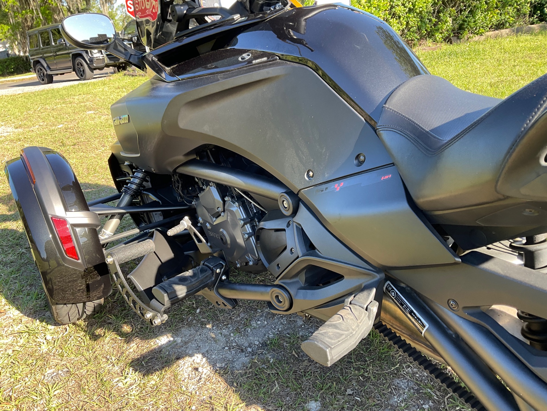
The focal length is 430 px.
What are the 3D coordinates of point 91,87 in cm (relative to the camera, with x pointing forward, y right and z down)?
(1096, -461, -298)

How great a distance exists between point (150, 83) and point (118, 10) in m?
42.4

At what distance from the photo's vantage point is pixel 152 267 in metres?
2.09

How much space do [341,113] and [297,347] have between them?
4.15 feet

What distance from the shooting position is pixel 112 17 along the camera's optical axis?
35.7 m

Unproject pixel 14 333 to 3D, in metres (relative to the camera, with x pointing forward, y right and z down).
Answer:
(2.44, -1.46, 0.72)

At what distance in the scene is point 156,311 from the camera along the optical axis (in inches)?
75.7

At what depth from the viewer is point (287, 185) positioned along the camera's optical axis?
1.59 meters

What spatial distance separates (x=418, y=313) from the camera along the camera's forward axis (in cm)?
136

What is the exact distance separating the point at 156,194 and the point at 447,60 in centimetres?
750

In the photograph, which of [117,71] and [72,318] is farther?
[117,71]

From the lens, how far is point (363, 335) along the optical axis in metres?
1.35

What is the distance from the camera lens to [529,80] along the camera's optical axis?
6.21 meters

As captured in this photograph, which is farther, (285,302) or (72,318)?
(72,318)

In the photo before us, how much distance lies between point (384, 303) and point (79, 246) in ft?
4.52

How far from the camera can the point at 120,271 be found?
1.90 m

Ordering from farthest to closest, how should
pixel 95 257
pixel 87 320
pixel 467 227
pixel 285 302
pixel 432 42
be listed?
pixel 432 42, pixel 87 320, pixel 95 257, pixel 285 302, pixel 467 227

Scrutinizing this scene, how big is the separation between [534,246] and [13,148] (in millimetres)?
6643

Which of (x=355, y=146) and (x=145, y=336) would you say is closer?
(x=355, y=146)

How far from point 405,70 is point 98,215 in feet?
5.29

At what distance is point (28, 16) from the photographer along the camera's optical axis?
27250mm

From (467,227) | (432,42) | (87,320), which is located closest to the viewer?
(467,227)

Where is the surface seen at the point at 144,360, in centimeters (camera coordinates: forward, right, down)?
(216, -65, 78)
